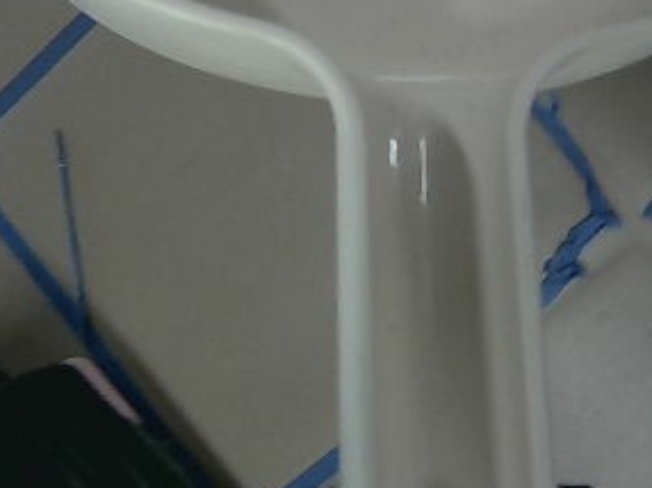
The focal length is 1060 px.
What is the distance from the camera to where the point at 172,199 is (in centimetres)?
50.5

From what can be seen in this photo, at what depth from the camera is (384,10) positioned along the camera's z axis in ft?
0.781

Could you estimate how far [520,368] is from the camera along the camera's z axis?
0.491 feet

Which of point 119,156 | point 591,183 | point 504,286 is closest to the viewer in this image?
point 504,286

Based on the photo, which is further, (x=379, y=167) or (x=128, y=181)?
(x=128, y=181)

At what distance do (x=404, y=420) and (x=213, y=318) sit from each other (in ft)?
1.184

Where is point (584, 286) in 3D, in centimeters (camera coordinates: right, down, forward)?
(11.4, 1.8, 46.4)

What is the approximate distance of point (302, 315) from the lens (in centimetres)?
49.8

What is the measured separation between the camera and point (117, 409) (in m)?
0.508

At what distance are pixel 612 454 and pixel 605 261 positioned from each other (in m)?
0.087

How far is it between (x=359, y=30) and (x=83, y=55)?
0.980 ft

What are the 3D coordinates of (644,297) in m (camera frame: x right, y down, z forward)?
(0.138, 0.023, 0.459)

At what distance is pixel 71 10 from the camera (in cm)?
50.2

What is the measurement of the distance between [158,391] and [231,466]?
5.1cm

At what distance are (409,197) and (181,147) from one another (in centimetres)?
34.7

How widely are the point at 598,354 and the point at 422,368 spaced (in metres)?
0.328

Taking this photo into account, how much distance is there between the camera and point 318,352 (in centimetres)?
49.9

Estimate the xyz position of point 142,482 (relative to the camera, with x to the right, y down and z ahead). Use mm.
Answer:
(-82, 106, 484)

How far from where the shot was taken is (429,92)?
0.166m

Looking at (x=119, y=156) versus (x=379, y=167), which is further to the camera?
(x=119, y=156)

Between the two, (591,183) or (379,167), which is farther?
(591,183)

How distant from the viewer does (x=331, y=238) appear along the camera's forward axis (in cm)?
49.0

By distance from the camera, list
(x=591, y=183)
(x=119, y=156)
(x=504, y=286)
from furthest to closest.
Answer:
1. (x=119, y=156)
2. (x=591, y=183)
3. (x=504, y=286)
